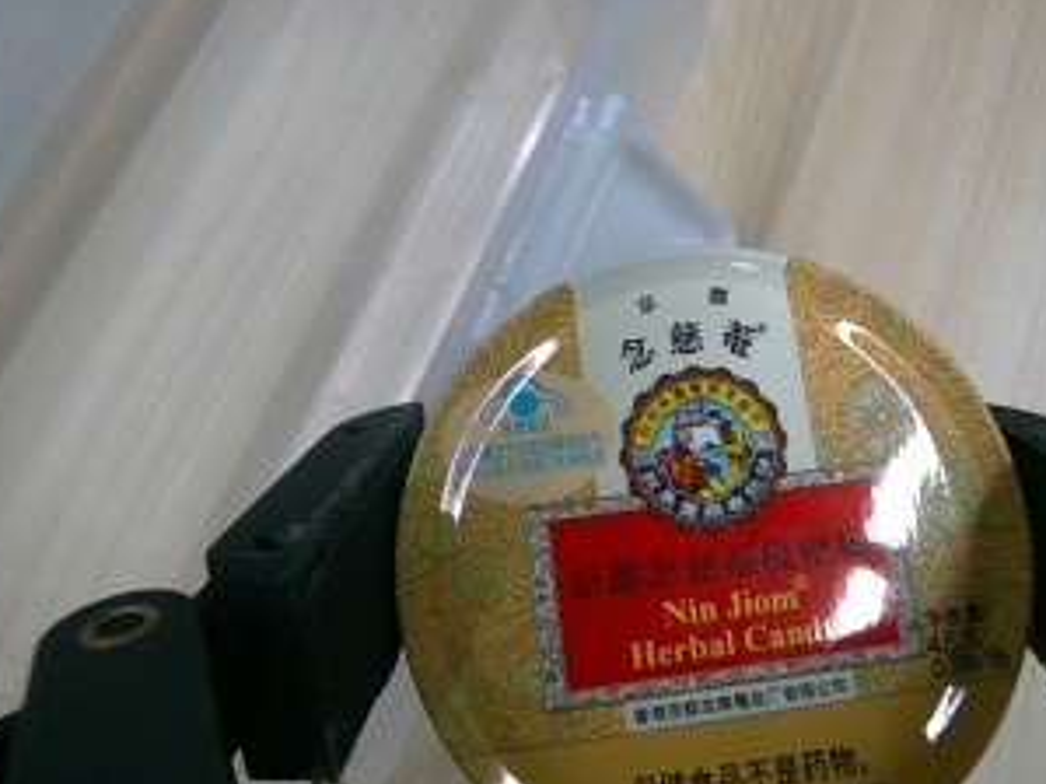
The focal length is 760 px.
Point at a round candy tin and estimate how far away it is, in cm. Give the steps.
Location: (711, 558)
Edge pixels: (400, 537), (1026, 537)
Span in pixels = 1026 - 400 = 626 px
True span ≈ 6.6 cm
Depth = focal length * true span / span in pixels = 760 * 6.6 / 626 = 8.0 cm
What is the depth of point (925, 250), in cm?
24.3
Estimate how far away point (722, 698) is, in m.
0.076
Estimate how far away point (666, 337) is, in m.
0.081
